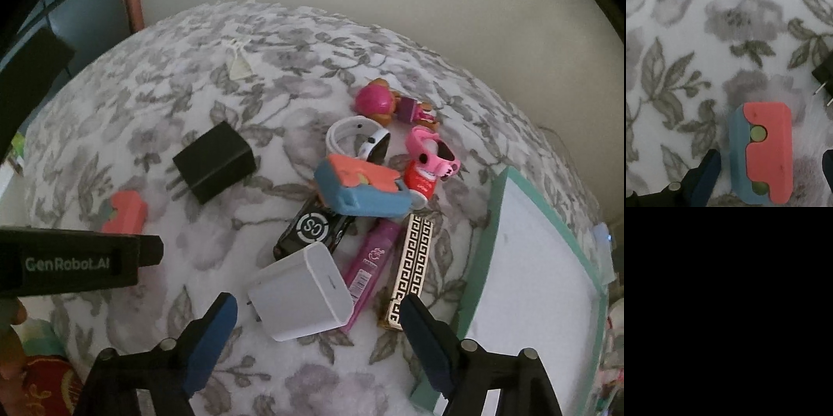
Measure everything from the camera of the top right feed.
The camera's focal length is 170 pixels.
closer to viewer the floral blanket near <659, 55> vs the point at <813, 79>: point at <813, 79>
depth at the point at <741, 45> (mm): 138
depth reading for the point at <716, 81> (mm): 136
